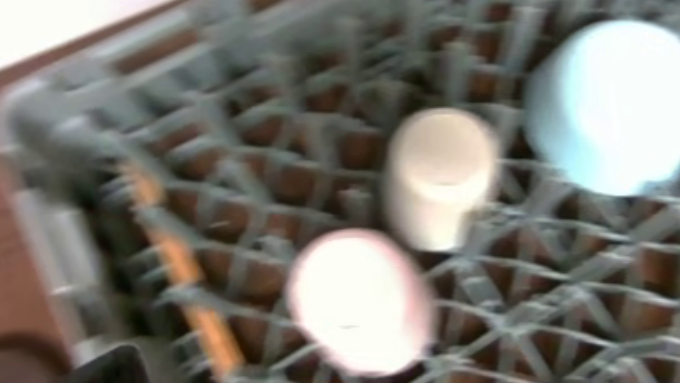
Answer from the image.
[request] how about the point at <451, 356>, is it farther than 16 cm from the camera
[reply] yes
[request] how about the point at <399, 208>, is it farther than 80 cm from the camera
[reply] no
[request] how about the point at <653, 95>, is it farther than 20 cm from the camera
[reply] yes
[request] how about the point at <44, 203>, is it farther than 10 cm from the camera
[reply] yes
[request] how about the point at <292, 107>, is it farther than 50 cm from the camera
[reply] no
[request] how about the point at <51, 73>, is it farther than 20 cm from the camera
[reply] yes
